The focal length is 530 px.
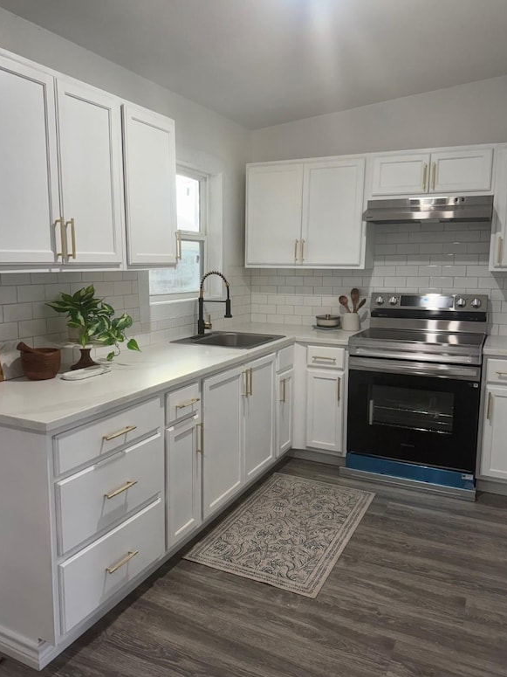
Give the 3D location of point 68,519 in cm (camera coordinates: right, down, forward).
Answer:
(-64, 63, 185)

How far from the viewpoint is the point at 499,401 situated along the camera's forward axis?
3232 millimetres

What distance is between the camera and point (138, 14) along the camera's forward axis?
2.39 m

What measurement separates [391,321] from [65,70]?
2646 millimetres

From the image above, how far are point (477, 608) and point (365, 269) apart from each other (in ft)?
7.89

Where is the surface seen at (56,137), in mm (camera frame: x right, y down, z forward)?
(-774, -788, 2065)

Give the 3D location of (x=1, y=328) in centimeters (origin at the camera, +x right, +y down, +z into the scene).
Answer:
(-108, -5, 227)

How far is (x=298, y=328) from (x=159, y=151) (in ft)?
6.17

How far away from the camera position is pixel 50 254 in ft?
6.80

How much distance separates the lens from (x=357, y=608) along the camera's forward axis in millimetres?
2273

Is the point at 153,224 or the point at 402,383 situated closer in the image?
the point at 153,224

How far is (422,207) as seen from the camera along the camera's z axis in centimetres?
345

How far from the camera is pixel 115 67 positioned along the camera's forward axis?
281cm

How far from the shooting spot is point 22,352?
2.28m

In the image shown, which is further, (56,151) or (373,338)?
(373,338)

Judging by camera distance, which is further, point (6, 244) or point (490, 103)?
point (490, 103)

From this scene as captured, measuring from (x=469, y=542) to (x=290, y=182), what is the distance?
8.60 feet

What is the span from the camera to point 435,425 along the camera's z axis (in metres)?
3.35

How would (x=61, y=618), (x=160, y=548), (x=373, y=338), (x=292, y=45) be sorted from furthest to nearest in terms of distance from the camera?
(x=373, y=338) → (x=292, y=45) → (x=160, y=548) → (x=61, y=618)

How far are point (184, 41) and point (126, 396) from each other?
6.17ft

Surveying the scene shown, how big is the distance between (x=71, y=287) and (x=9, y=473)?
1060 millimetres

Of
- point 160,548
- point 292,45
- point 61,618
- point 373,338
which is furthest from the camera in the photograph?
point 373,338

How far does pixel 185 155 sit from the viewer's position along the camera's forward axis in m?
3.46
